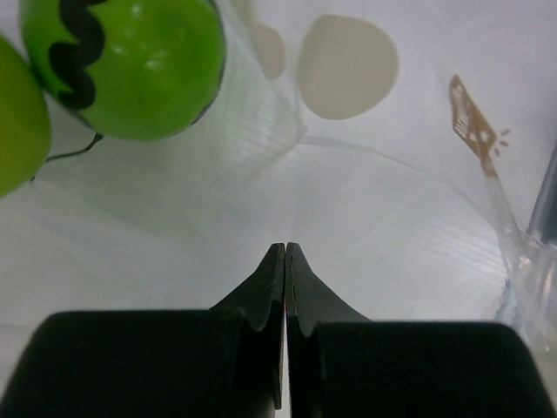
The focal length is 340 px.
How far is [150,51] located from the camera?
0.394 ft

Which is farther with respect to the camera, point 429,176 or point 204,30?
point 429,176

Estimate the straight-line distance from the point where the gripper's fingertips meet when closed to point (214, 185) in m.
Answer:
0.075

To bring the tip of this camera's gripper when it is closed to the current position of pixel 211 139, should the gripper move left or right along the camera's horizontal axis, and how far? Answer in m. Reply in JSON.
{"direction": "left", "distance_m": 0.044}

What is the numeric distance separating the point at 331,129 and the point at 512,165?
149 mm

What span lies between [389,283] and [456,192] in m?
0.083

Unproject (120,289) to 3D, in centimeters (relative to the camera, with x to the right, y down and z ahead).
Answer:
(-9.1, 4.5, 18.9)

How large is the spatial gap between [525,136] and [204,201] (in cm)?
24.6

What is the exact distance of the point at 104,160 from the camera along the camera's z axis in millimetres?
188

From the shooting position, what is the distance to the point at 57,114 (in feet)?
0.599

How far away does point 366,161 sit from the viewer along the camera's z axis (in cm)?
22.7

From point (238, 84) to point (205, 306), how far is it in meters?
0.135

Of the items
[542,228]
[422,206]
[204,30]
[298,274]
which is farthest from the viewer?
[542,228]

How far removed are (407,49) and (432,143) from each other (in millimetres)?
68

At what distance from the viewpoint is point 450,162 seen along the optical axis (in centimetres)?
24.3

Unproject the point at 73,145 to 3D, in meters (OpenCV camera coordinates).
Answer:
(-0.115, -0.035, 0.184)

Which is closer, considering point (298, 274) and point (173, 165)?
point (298, 274)

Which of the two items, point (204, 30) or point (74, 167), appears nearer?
point (204, 30)

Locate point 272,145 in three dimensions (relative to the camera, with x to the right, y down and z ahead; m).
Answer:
(-0.006, -0.039, 0.211)

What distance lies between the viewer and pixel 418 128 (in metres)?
0.237

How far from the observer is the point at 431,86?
24.0 centimetres

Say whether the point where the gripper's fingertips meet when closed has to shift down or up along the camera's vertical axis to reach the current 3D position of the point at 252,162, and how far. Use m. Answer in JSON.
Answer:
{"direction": "up", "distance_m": 0.048}

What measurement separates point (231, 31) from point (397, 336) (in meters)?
0.216

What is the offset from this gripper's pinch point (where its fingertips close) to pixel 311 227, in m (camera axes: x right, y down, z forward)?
(0.017, -0.008, 0.067)

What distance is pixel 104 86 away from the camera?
0.123m

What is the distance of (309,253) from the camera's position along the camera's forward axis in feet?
0.707

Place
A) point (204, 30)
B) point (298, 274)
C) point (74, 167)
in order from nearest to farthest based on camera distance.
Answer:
1. point (298, 274)
2. point (204, 30)
3. point (74, 167)
